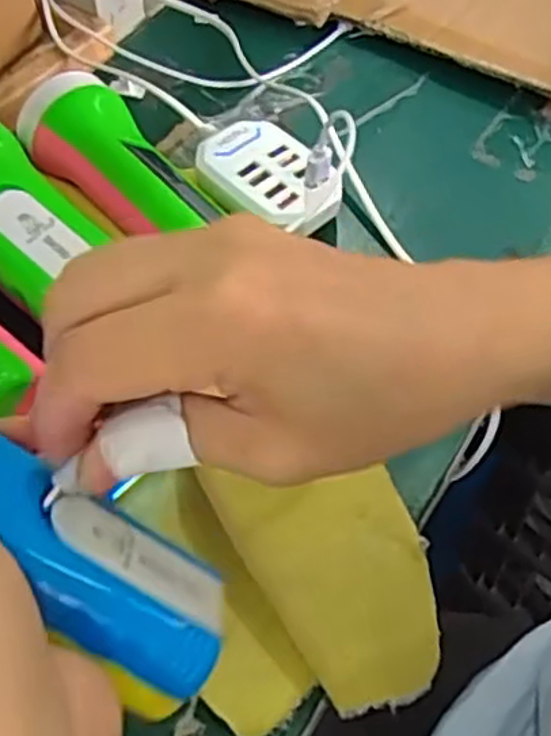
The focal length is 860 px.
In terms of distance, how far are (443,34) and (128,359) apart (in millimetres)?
382

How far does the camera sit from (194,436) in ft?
0.752

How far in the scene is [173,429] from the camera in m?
0.228

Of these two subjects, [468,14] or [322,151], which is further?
[468,14]

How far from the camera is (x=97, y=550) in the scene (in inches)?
9.39

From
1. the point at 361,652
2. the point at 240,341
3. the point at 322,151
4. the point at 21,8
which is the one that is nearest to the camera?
the point at 240,341

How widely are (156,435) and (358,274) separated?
6.7cm

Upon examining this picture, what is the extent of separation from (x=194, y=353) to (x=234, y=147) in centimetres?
25.1

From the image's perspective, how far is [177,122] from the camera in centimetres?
46.6

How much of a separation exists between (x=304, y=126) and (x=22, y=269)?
21.6 cm

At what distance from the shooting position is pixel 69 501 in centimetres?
24.1

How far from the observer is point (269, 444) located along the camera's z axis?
0.721 feet

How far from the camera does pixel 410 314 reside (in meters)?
0.216

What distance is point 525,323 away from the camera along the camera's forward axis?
23.3 cm

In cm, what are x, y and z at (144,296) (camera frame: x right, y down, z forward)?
(-3.2, -1.8, 21.1)

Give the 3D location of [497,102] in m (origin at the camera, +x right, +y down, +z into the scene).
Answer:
(0.130, -0.155, 0.487)

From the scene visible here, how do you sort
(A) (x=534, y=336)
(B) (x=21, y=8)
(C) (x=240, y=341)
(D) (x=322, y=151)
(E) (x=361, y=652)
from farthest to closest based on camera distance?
(B) (x=21, y=8)
(D) (x=322, y=151)
(E) (x=361, y=652)
(A) (x=534, y=336)
(C) (x=240, y=341)

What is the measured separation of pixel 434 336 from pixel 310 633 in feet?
0.443

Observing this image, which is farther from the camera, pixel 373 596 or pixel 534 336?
pixel 373 596

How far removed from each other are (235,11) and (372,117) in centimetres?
12.0

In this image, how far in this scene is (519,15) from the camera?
516 mm

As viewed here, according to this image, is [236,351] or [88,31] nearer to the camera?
[236,351]

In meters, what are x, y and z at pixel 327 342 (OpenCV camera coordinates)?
(0.012, -0.006, 0.202)
